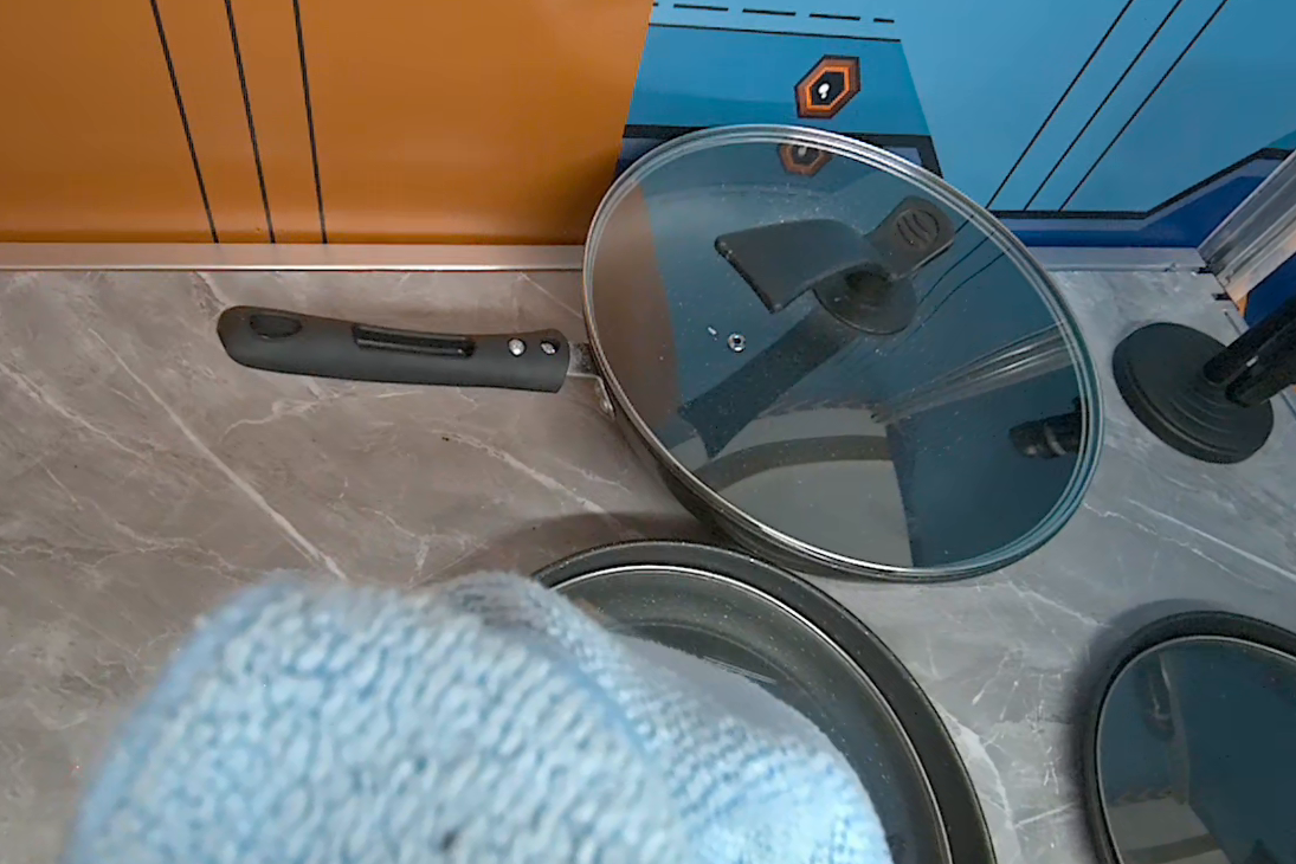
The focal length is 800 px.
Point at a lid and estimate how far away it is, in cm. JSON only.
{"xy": [843, 352], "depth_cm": 45.1}
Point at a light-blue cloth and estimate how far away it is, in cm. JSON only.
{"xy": [447, 825], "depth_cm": 7.3}
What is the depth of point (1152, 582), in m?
0.517
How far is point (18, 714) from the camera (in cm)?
37.2
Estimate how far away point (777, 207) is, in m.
0.549
